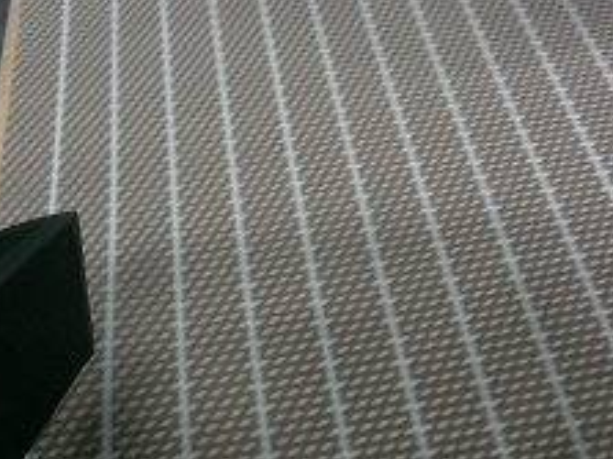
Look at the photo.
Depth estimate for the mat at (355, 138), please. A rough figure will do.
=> 0.13m
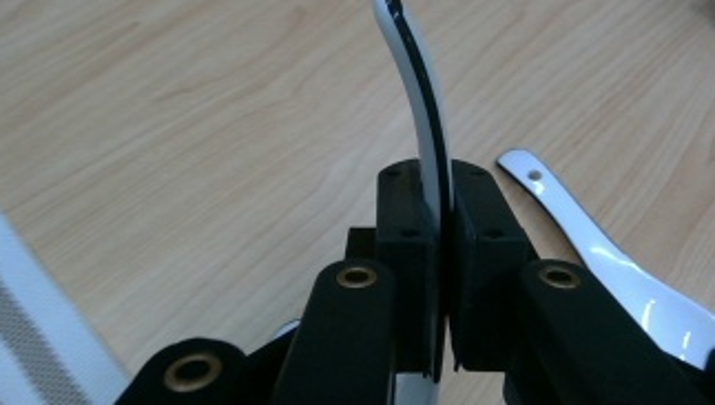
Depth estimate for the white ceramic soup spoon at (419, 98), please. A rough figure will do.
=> 0.09m
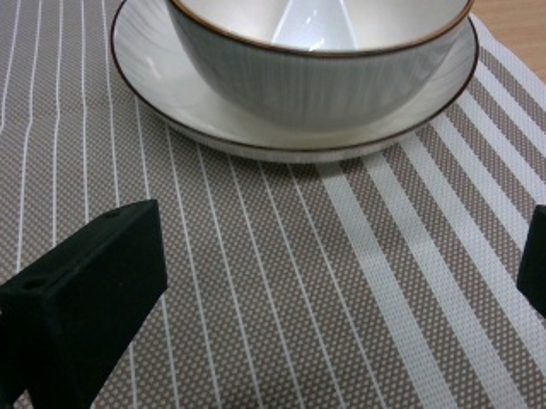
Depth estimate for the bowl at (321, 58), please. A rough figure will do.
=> 0.10m
